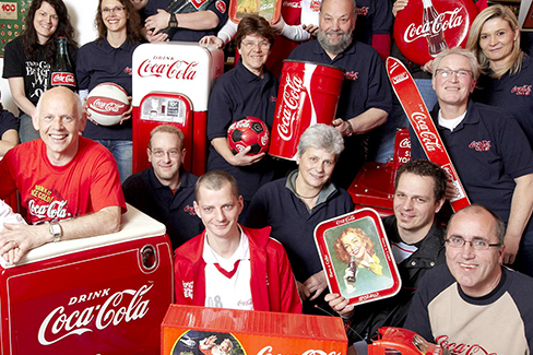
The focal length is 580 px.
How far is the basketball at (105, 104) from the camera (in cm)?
368.6
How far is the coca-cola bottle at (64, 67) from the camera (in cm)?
419.9
